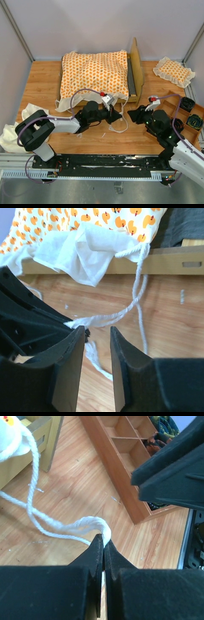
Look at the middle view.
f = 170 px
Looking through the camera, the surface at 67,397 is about 77 mm away.
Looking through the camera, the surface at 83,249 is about 227 mm away.
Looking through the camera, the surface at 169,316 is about 271 mm away.
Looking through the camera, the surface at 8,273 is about 177 mm away.
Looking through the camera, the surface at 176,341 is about 252 mm away.
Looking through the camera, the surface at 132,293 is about 321 mm away.
